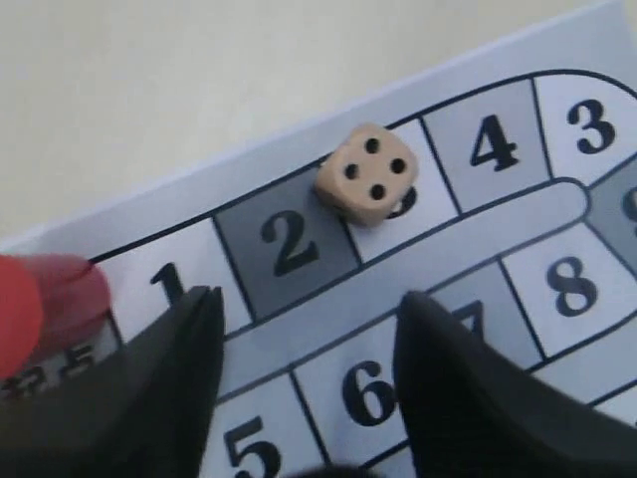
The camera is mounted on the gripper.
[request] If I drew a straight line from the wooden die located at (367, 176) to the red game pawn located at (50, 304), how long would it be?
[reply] 10.1 cm
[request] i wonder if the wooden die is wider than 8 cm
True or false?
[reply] false
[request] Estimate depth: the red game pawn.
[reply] 13.2 cm
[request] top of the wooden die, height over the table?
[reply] 2.9 cm
